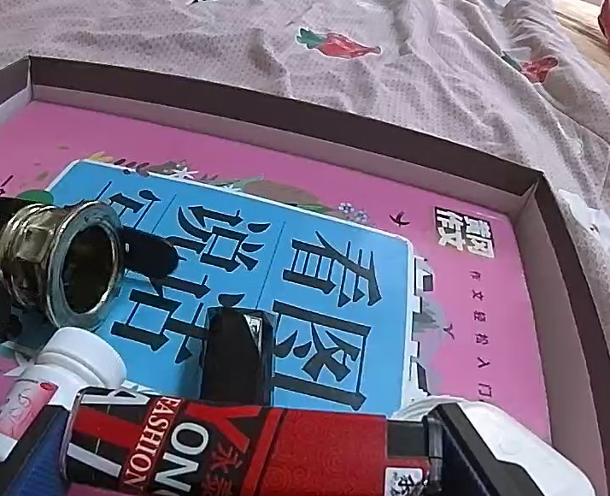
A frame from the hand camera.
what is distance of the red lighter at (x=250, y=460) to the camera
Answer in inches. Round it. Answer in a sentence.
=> The estimated depth of the red lighter at (x=250, y=460) from the camera is 4 inches.
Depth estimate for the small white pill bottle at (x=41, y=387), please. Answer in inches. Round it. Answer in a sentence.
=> The camera sees the small white pill bottle at (x=41, y=387) at a depth of 5 inches.
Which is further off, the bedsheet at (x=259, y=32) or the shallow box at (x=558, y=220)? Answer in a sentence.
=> Between the bedsheet at (x=259, y=32) and the shallow box at (x=558, y=220), the object deeper in the scene is the bedsheet.
